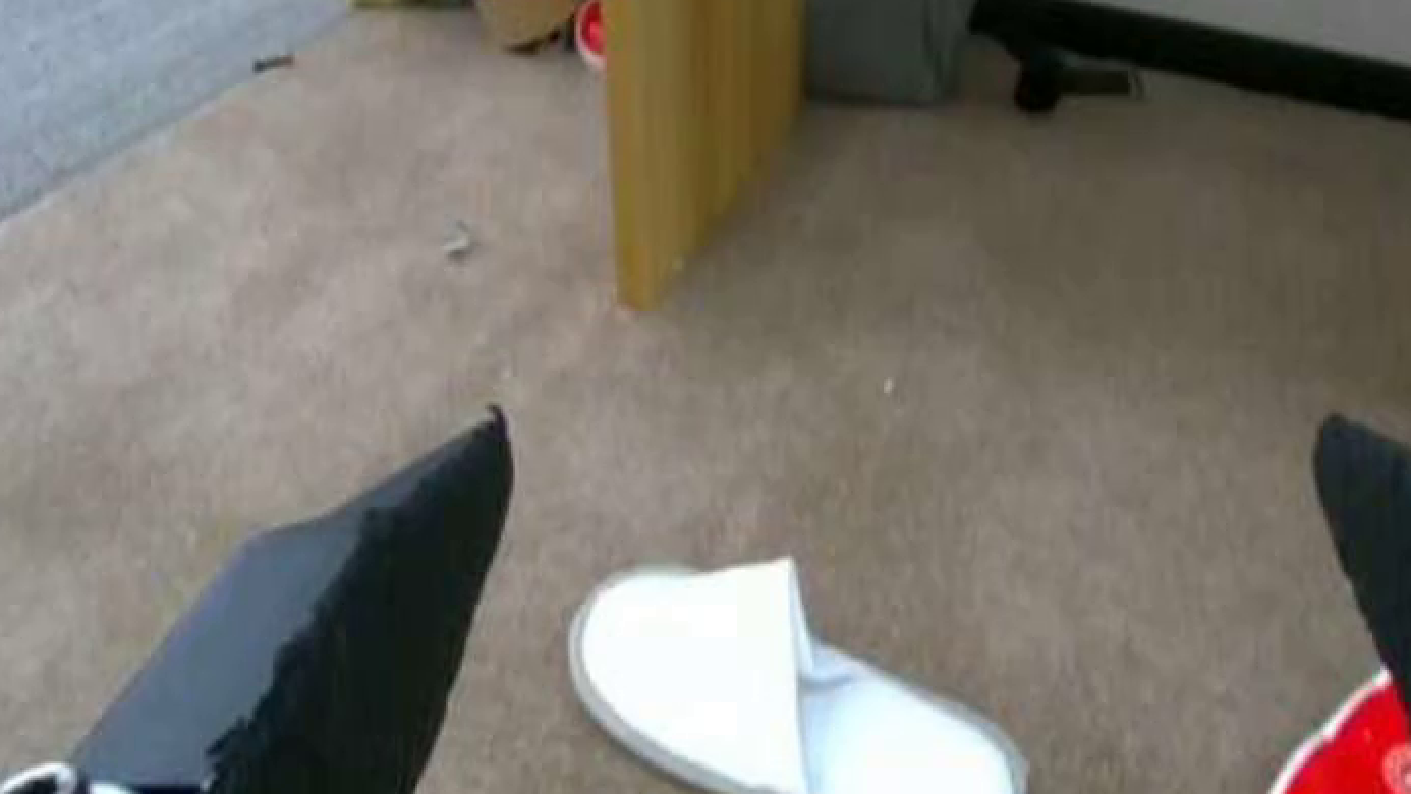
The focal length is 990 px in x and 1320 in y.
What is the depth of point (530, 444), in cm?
71.4
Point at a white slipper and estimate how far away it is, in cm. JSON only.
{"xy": [703, 668], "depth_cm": 54.9}
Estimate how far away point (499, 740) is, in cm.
54.9
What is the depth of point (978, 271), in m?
0.900
